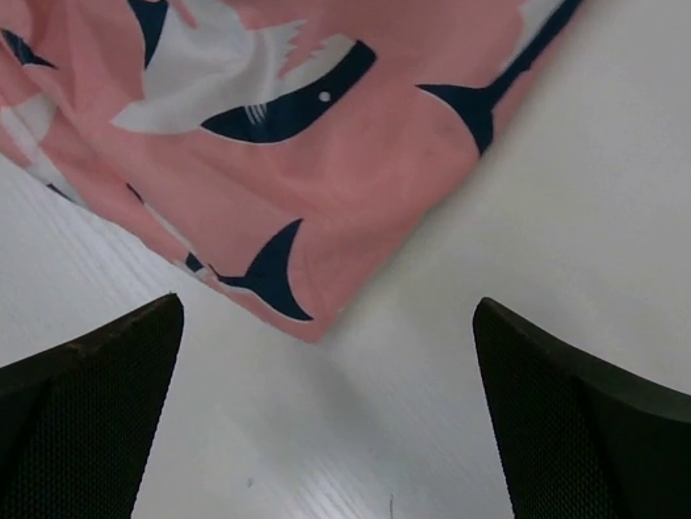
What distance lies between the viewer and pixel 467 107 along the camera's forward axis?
0.225 metres

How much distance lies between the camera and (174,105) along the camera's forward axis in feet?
0.762

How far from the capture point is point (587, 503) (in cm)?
8.0

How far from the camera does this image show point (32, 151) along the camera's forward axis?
252 millimetres

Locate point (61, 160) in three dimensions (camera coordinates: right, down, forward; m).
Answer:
(-0.140, -0.048, 0.251)

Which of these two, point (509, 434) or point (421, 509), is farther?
point (421, 509)

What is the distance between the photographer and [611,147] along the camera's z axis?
0.783 feet

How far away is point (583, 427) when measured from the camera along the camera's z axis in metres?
0.081

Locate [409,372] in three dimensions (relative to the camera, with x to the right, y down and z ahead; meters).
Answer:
(0.031, 0.055, 0.258)

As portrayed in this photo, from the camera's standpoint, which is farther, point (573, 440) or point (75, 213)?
point (75, 213)

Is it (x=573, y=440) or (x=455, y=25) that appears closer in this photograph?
(x=573, y=440)

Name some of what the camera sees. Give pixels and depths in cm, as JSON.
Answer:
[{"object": "shorts", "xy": [310, 312], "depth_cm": 23.8}]

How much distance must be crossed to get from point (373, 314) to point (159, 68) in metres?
0.153

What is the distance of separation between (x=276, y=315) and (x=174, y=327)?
3.86 inches

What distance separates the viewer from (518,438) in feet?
0.370

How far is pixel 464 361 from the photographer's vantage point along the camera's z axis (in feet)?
0.840

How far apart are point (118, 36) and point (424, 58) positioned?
14.1cm

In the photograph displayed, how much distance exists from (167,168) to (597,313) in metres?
0.213
